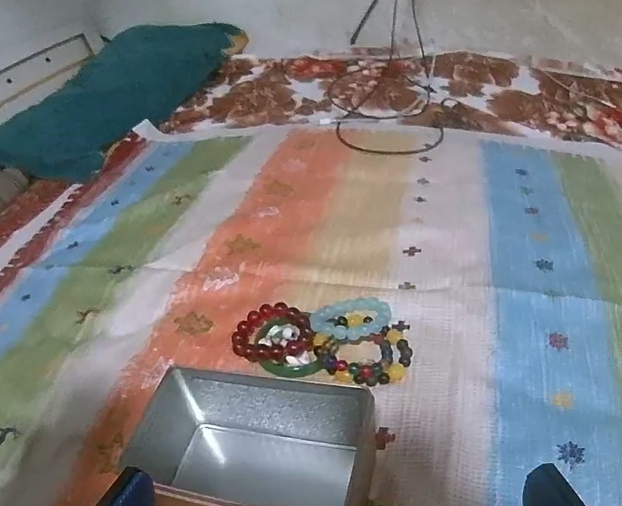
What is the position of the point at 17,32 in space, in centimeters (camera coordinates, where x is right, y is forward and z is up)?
(-77.4, 95.9, 63.1)

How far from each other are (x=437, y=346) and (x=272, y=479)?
0.174 meters

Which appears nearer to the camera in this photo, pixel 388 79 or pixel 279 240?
pixel 279 240

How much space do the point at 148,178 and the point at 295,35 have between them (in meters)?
0.594

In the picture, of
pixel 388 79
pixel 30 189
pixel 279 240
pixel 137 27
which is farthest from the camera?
pixel 137 27

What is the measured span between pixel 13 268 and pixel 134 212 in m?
0.200

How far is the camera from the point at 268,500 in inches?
10.69

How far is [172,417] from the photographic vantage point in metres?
0.294

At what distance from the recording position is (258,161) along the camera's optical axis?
713 mm

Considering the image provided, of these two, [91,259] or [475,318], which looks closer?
[475,318]

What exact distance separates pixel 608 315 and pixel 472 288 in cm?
13.8

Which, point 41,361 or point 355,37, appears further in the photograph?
point 355,37

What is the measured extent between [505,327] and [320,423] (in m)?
0.190

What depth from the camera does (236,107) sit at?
95.0 cm

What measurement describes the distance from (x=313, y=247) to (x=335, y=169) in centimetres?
19.2

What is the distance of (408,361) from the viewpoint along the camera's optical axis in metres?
0.361

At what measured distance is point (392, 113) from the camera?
83.0 centimetres

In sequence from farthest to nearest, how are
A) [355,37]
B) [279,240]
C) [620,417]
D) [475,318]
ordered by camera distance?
[355,37] > [279,240] > [475,318] > [620,417]

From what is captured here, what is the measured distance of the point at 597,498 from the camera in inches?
9.18

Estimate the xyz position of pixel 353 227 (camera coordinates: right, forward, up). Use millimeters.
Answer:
(48, 535, 30)

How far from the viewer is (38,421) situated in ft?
1.124

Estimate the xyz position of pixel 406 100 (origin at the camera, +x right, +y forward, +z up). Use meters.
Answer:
(0.180, 0.869, 0.305)

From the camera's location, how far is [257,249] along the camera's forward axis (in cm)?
51.6
